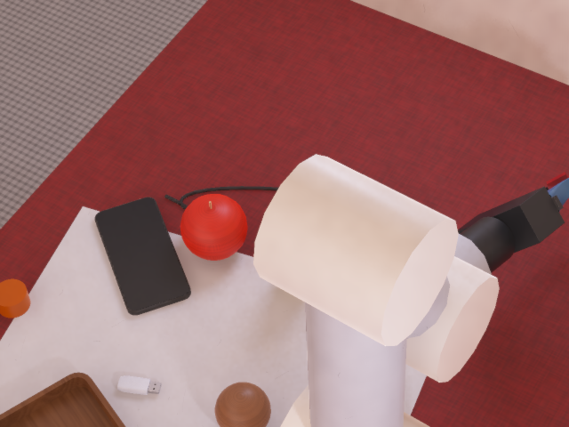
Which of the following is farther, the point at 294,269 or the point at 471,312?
the point at 471,312

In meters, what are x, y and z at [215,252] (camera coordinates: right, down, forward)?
(-0.075, 0.042, 1.639)

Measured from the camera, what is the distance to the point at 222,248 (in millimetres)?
1637

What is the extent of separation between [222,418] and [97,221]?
32.1 centimetres

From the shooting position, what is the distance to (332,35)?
6.182 feet

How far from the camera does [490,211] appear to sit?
1.555 metres

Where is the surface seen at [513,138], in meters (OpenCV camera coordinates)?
(0.267, -0.088, 1.762)

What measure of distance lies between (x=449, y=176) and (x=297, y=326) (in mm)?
266

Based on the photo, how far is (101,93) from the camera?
275.7 cm

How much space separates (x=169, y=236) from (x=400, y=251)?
2.034ft

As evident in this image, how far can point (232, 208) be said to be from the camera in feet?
5.389

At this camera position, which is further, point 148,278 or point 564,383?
point 148,278

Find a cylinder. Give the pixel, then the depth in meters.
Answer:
[13,298], 1.635 meters

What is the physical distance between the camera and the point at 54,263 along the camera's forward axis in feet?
5.539

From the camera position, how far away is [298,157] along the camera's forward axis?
1.764m

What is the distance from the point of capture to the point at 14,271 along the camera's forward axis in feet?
5.530

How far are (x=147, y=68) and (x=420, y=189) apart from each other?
0.387 meters

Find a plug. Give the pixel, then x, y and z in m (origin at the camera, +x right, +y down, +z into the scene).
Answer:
(138, 385), at (-0.152, 0.179, 1.573)

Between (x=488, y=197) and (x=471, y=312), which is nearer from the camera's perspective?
(x=471, y=312)
